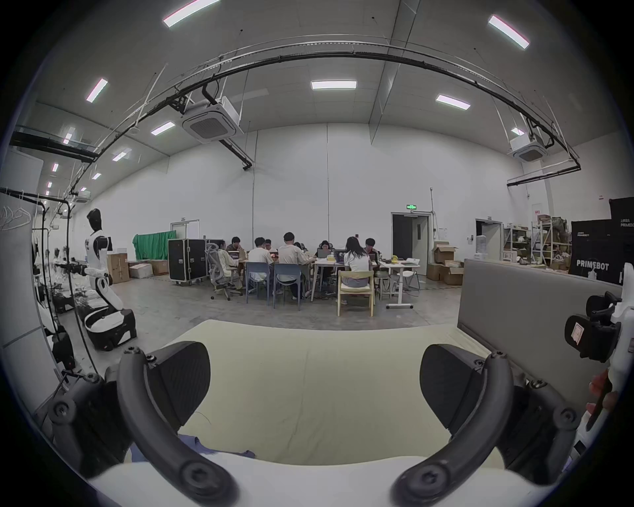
pixel (220, 286) camera distance:
4.03 m.
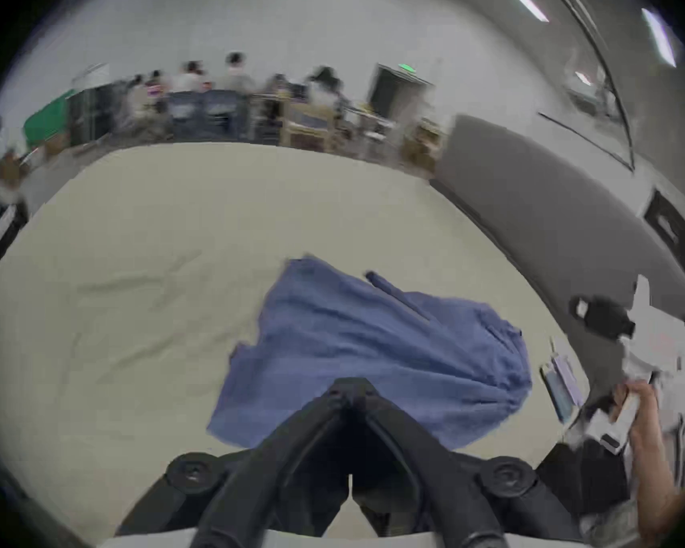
pixel (300, 286) camera distance:
0.40 m.
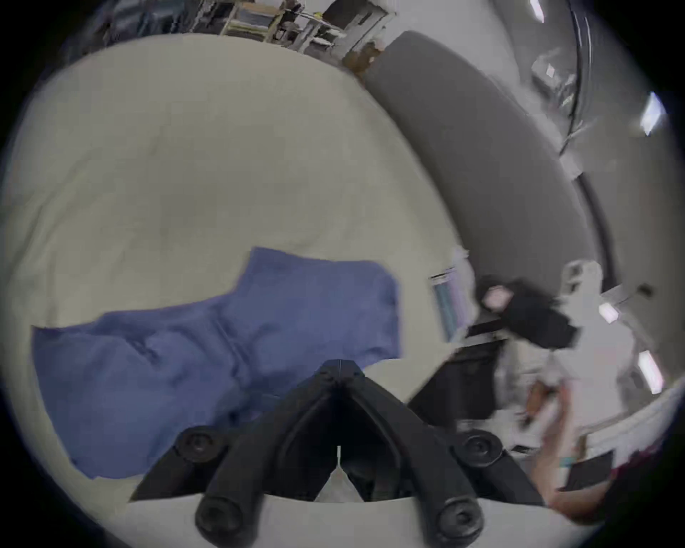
pixel (504, 264) camera distance:
0.54 m.
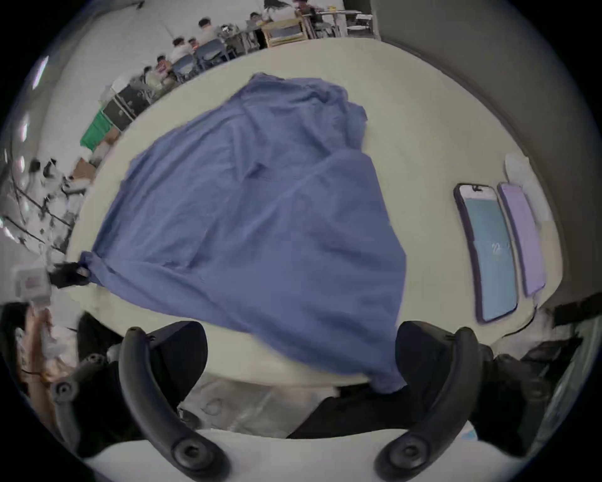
pixel (204, 208) camera distance:
0.21 m.
